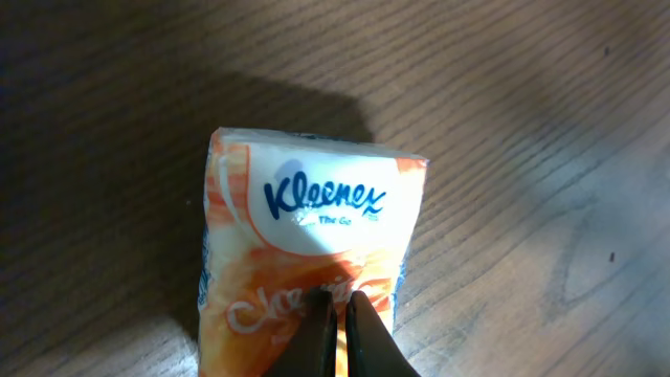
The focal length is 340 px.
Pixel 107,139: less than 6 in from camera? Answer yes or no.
yes

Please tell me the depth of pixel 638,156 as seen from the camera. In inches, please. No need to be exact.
~7 in

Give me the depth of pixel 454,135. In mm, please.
~127 mm

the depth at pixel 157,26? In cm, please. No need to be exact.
~8 cm

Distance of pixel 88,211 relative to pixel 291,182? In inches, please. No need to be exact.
~2 in

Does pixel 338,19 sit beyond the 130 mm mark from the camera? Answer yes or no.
no

